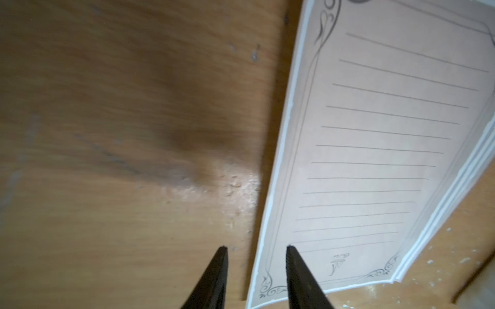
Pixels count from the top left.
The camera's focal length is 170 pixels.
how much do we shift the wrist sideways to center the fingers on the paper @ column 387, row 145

Right 0.100 m.

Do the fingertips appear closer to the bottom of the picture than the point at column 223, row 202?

Yes.

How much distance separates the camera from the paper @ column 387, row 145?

0.129 m.

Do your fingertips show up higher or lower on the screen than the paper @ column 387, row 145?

Lower.

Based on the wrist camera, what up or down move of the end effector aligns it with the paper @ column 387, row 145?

Up 0.037 m.

